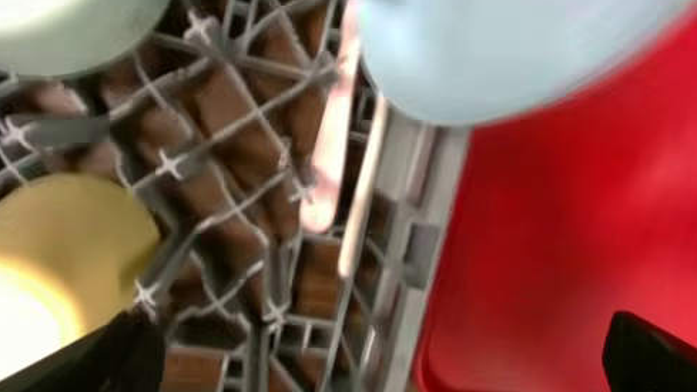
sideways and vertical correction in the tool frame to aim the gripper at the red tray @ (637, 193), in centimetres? 18.6 centimetres right / 9.0 centimetres down
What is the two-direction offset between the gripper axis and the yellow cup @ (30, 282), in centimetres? 11.3 centimetres left / 2.5 centimetres down
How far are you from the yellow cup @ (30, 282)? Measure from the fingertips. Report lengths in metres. 0.124 metres
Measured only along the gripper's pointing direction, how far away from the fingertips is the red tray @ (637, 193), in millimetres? 227 millimetres
